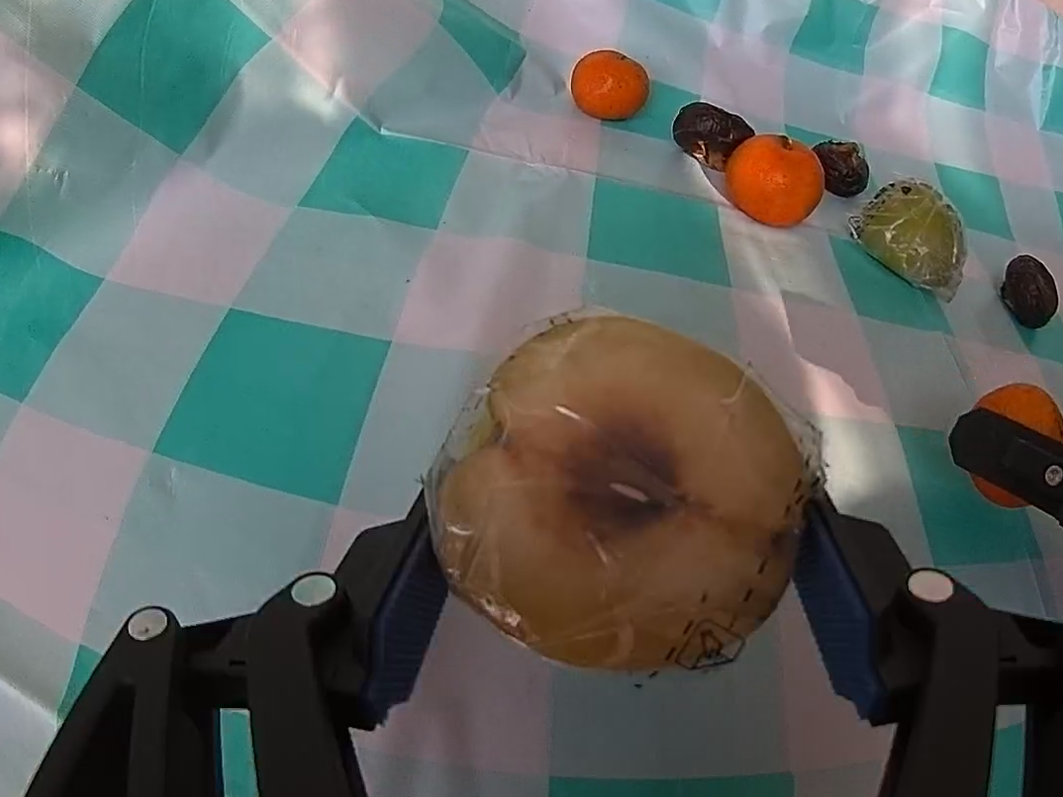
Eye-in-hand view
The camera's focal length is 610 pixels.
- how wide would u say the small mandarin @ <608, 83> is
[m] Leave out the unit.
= 0.041
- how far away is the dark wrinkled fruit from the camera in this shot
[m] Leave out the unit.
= 0.279
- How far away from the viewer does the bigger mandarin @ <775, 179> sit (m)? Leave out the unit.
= 0.254
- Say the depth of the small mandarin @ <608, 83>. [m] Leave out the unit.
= 0.292
